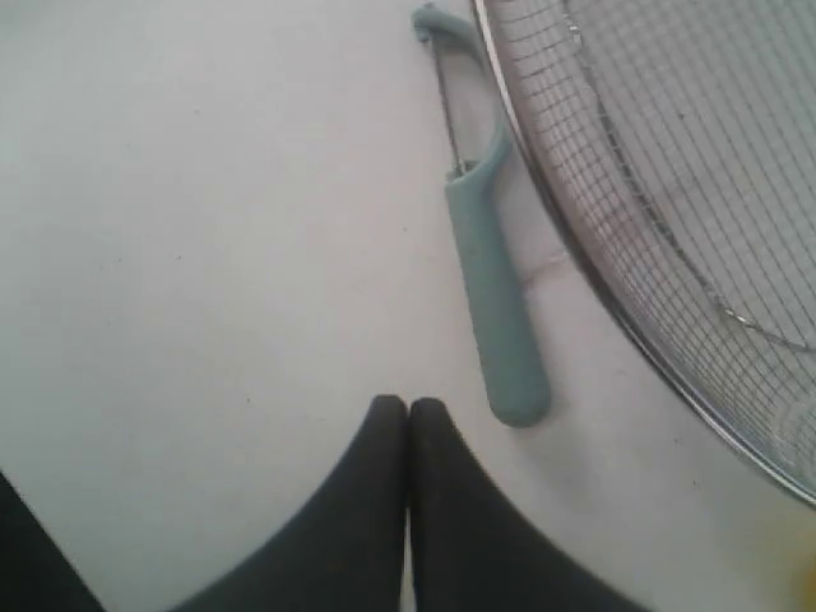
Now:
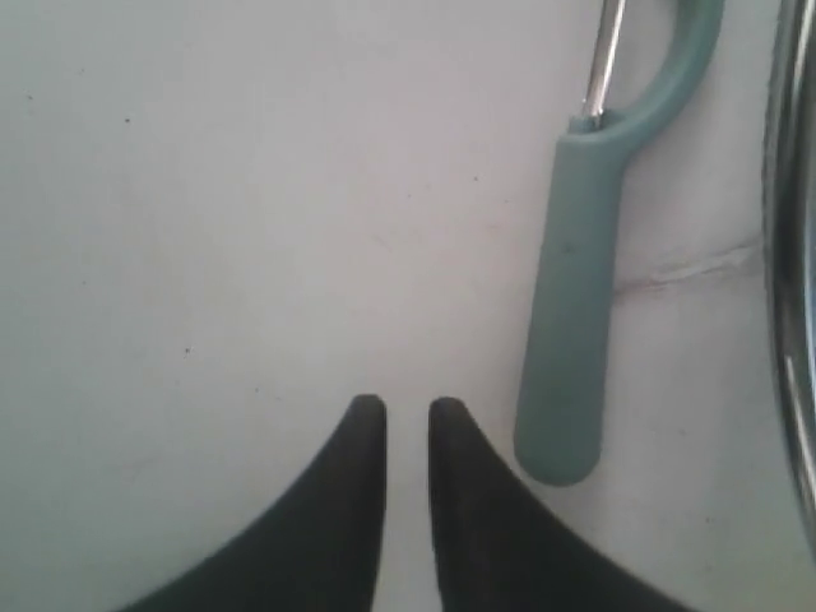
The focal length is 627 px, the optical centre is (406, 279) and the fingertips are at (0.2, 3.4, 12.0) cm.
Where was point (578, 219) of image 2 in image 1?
[469, 233]
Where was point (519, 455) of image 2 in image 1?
[496, 411]
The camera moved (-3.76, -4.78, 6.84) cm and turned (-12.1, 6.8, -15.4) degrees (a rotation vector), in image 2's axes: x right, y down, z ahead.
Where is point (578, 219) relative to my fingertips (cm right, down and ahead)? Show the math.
Match in image 1: (469, 233)
Lens distortion: small
Corrected for the turn = (469, 233) rotated by (12.1, -6.8, 15.4) degrees = (424, 107)
Disparity in x = 424 - 578 = -154 px
Pixels from centre = 424 - 406 = 18 px
Depth = (focal length · move right - pixels from centre · move ahead) / disparity = (627 · (-3.76) - 18 · 6.84) / (-154) = (-2357.52 - 123.12) / (-154) = -2480.64 / (-154) = 16.1 cm
Right of the camera = (x - centre x) · depth / focal length = (578 - 406) · 16.1 / 627 = 4.4 cm
Down from the camera = (y - centre y) · depth / focal length = (219 - 279) · 16.1 / 627 = -1.5 cm
From the fingertips = (right, down, depth) - fingertips = (4.4, -1.5, 16.1) - (0.2, 3.4, 12.0) = (4.2, -4.9, 4.1) cm
Between the fingers? no
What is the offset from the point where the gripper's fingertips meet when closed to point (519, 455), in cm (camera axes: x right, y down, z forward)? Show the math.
Match in image 1: (496, 411)
Lens distortion: small
Corrected for the turn = (496, 411) rotated by (12.1, -6.8, 15.4) degrees = (401, 286)
Disparity in y = 286 - 455 = -169 px
Pixels from centre = 286 - 279 = 7 px
Depth = (focal length · move down - pixels from centre · move ahead) / disparity = (627 · (-4.78) - 7 · 6.84) / (-169) = (-2997.06 - 47.88) / (-169) = -3044.94 / (-169) = 18.0 cm
Right of the camera = (x - centre x) · depth / focal length = (519 - 406) · 18.0 / 627 = 3.2 cm
Down from the camera = (y - centre y) · depth / focal length = (455 - 279) · 18.0 / 627 = 5.1 cm
From the fingertips = (right, down, depth) - fingertips = (3.2, 5.1, 18.0) - (0.2, 3.4, 12.0) = (3.0, 1.7, 6.0) cm
Between the fingers? no
